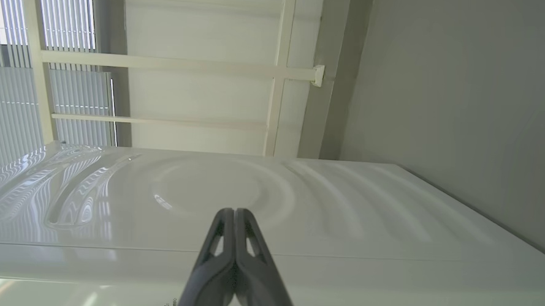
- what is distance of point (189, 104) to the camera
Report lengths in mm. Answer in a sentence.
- The camera is separated from point (189, 104) by 998 mm.
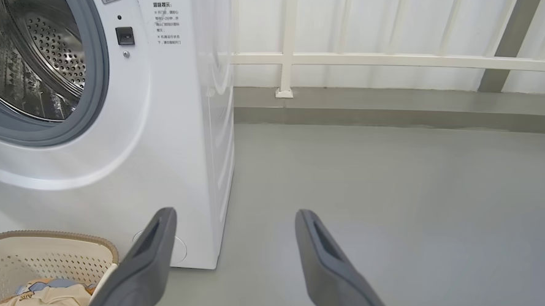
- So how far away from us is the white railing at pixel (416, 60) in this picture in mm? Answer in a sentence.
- The white railing at pixel (416, 60) sits 1177 mm from the camera.
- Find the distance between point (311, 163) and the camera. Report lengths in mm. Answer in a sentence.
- In this image, the depth of point (311, 163) is roughly 968 mm.
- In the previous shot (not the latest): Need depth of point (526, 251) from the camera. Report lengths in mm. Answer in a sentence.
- Seen from the camera, point (526, 251) lies at a depth of 399 mm.
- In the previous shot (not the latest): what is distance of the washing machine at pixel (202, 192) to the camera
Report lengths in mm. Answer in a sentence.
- The depth at the washing machine at pixel (202, 192) is 431 mm.
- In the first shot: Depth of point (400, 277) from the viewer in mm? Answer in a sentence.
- Point (400, 277) lies at roughly 318 mm from the camera.
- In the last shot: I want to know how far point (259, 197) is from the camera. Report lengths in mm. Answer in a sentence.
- Relative to the camera, point (259, 197) sits at a depth of 804 mm.
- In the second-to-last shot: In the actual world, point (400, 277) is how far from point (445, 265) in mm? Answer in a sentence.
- The 3D distance between point (400, 277) and point (445, 265) comes to 67 mm.
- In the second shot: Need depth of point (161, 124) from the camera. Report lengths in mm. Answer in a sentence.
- In camera coordinates, point (161, 124) has a depth of 400 mm.
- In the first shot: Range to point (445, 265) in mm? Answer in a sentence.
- Seen from the camera, point (445, 265) lies at a depth of 349 mm.
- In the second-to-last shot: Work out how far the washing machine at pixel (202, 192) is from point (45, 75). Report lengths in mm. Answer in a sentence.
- The real-world distance between the washing machine at pixel (202, 192) and point (45, 75) is approximately 687 mm.
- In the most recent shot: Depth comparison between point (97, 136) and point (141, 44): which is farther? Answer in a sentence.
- Between point (97, 136) and point (141, 44), the greater distance from the camera belongs to point (97, 136).
